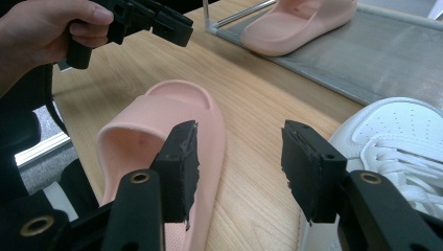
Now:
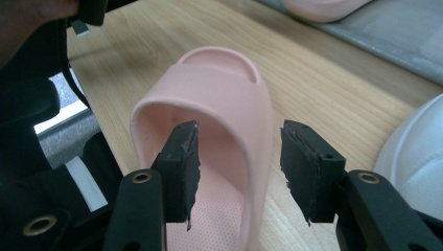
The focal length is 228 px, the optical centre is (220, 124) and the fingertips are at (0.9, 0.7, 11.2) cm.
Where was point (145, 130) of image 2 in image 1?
[110, 151]
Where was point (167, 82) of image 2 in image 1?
[133, 110]
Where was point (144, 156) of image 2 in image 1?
[109, 173]
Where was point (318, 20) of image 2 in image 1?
[269, 54]
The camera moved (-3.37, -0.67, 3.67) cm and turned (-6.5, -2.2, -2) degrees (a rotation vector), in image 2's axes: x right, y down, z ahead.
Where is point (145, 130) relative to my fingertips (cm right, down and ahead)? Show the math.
Match in image 1: (110, 151)
Lens distortion: small
With the camera's turn undone = (110, 151) rotated by (6.5, 2.2, 2) degrees = (121, 121)
Shift in x = 121 - 145 = -24 px
Pixels from centre = 121 - 220 = -99 px
Depth = (focal length × move right - pixels from centre × move ahead) / shift = (228 × (-3.37) - (-99) × 3.67) / (-24) = (-768.36 - (-363.33)) / (-24) = -405.03 / (-24) = 16.9 cm
Right of the camera = (x - centre x) × depth / focal length = (145 - 220) × 16.9 / 228 = -5.6 cm
Down from the camera = (y - centre y) × depth / focal length = (130 - 124) × 16.9 / 228 = 0.4 cm
From the fingertips = (right, down, depth) - fingertips = (-5.6, 0.4, 16.9) - (0.9, 0.7, 11.2) = (-6.5, -0.3, 5.7) cm
Would closing now pinch that exact spot? no
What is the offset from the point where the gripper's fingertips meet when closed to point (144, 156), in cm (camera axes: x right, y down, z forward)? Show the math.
Match in image 1: (109, 173)
Lens distortion: small
With the camera's turn undone = (109, 173) rotated by (6.5, 2.2, 2) degrees = (120, 142)
Shift in x = 120 - 144 = -24 px
Pixels from centre = 120 - 220 = -100 px
Depth = (focal length × move right - pixels from centre × move ahead) / shift = (228 × (-3.37) - (-100) × 3.67) / (-24) = (-768.36 - (-367)) / (-24) = -401.36 / (-24) = 16.7 cm
Right of the camera = (x - centre x) × depth / focal length = (144 - 220) × 16.7 / 228 = -5.6 cm
Down from the camera = (y - centre y) × depth / focal length = (156 - 124) × 16.7 / 228 = 2.3 cm
From the fingertips = (right, down, depth) - fingertips = (-5.6, 2.3, 16.7) - (0.9, 0.7, 11.2) = (-6.5, 1.6, 5.5) cm
Would closing now pinch that exact spot? no
